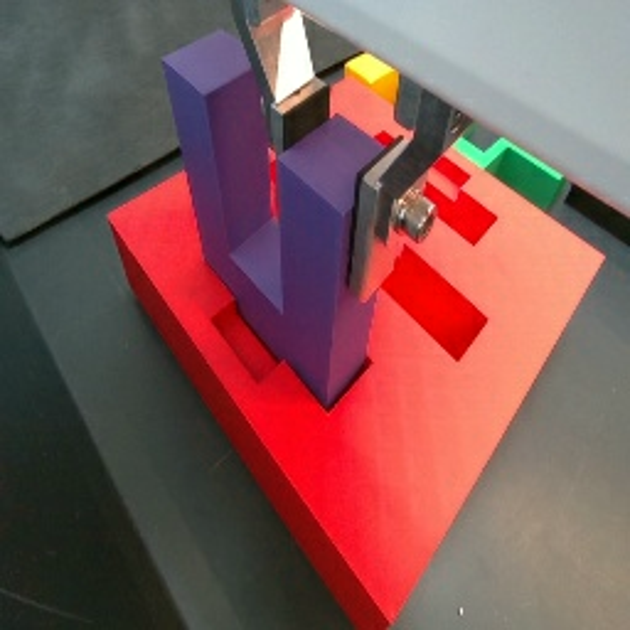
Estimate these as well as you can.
the board at x=417, y=468 distance from lens:
0.17 m
the point at x=377, y=525 distance from lens:
0.16 m
the point at x=50, y=518 observed depth:
0.15 m
the point at x=303, y=188 observed depth:
0.13 m
the point at x=180, y=604 observed depth:
0.19 m
lens-to-point at x=131, y=111 distance:
0.34 m
the point at x=45, y=126 vs the point at x=330, y=594 depth delta:
0.11 m
